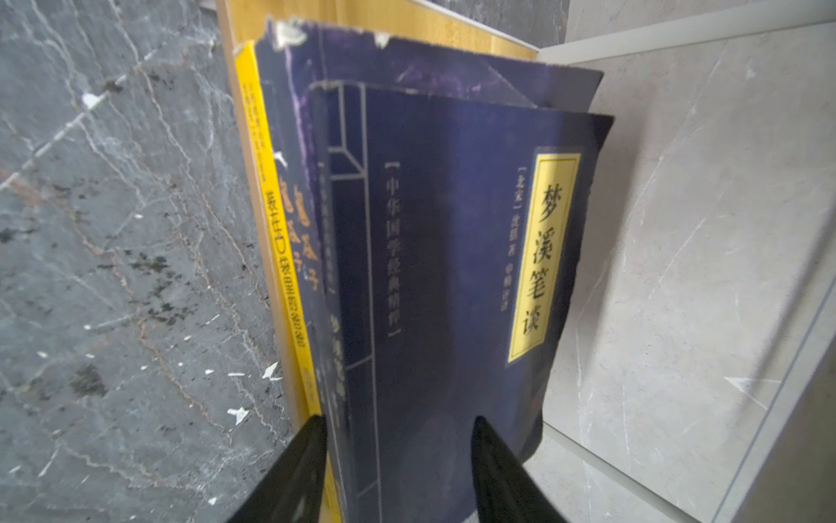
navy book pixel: <452, 272>
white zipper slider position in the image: no white zipper slider in this image
